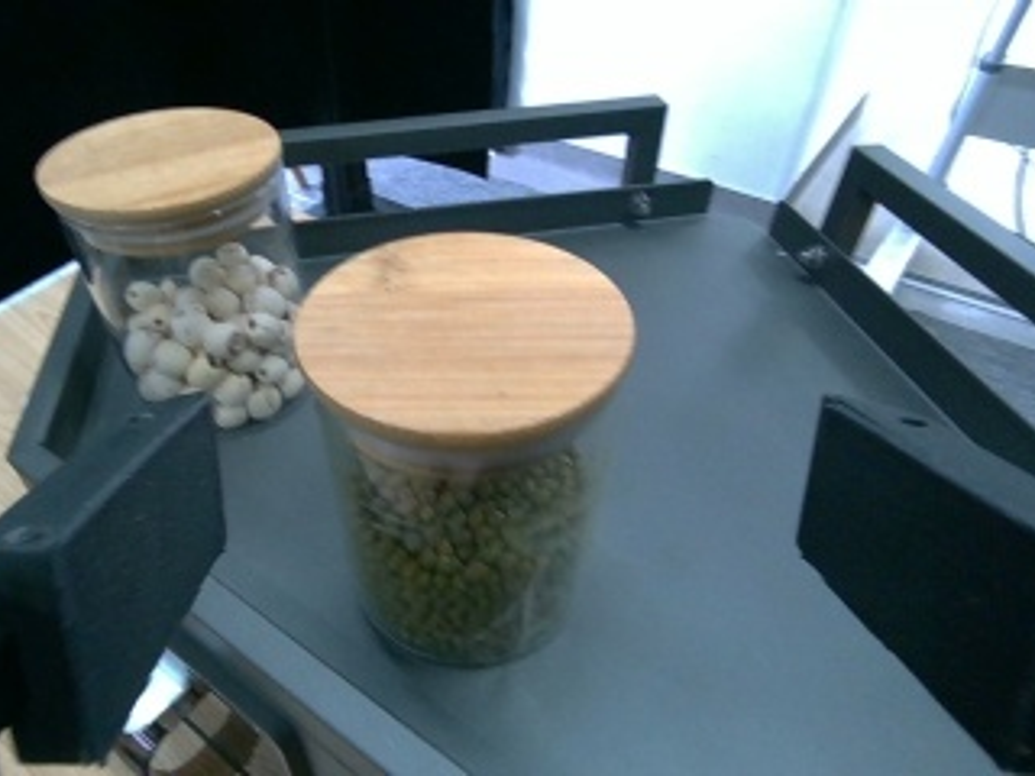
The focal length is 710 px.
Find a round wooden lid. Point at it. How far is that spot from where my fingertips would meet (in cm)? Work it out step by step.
Where the fingertips would meet: pixel (503, 428), depth ≈ 11.2 cm
Round wooden lid: pixel (156, 166), depth ≈ 19.3 cm
Forward = object depth - fingertip depth = 19.3 - 11.2 = 8.1 cm
Right of the fingertips ≈ -8.9 cm
Down from the fingertips ≈ -6.7 cm
Total distance = sqrt(forward^2 + right^2 + down^2) = sqrt(8.1^2 + (-8.9)^2 + (-6.7)^2) = 13.8 cm
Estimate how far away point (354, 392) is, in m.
0.12
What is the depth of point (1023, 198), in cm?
170.9
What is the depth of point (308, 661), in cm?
15.6
